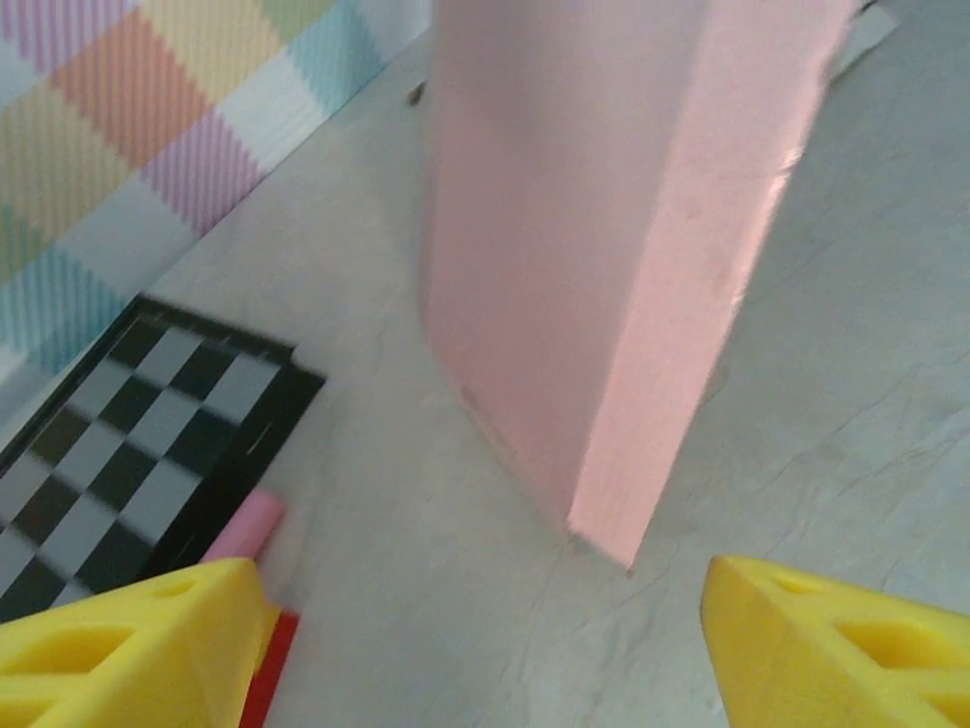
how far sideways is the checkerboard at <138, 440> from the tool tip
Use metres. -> Left by 0.22 metres.
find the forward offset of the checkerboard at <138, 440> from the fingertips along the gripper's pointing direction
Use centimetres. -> About 25 centimetres.
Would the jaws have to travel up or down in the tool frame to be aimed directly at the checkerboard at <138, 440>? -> Down.
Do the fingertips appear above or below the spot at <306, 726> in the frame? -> Above.
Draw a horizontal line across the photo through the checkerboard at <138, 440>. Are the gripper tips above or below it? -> Below.
